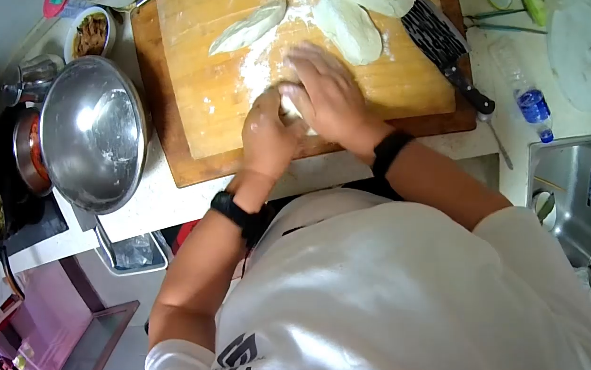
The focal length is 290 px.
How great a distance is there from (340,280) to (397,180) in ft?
0.669

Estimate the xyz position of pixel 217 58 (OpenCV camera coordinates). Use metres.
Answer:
(-0.127, -0.206, 0.427)

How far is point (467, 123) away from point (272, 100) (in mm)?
337

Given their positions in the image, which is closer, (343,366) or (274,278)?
(343,366)

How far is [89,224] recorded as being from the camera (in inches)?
23.45

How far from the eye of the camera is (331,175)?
1.770 ft

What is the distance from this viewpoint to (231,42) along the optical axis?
383 mm

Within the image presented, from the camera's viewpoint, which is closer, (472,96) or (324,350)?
(324,350)

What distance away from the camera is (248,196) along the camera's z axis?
35.5 cm

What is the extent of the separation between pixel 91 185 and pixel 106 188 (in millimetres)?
41

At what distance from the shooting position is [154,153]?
1.749ft

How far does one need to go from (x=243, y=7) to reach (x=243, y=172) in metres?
0.274

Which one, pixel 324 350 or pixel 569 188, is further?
pixel 569 188

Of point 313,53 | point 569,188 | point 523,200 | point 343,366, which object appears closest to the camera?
point 343,366

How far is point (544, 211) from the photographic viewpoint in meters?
0.687

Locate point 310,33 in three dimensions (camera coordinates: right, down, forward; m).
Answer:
(0.019, -0.236, 0.407)

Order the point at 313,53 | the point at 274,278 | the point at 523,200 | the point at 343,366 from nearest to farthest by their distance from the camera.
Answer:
the point at 343,366, the point at 274,278, the point at 313,53, the point at 523,200

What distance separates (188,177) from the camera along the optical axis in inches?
20.71

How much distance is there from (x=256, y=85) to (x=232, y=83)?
4.0 centimetres

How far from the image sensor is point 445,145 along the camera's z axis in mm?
482

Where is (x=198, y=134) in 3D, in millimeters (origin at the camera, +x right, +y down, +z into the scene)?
(-167, -89, 476)

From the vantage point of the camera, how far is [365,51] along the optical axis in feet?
1.283

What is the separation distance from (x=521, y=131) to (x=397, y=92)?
11.87 inches
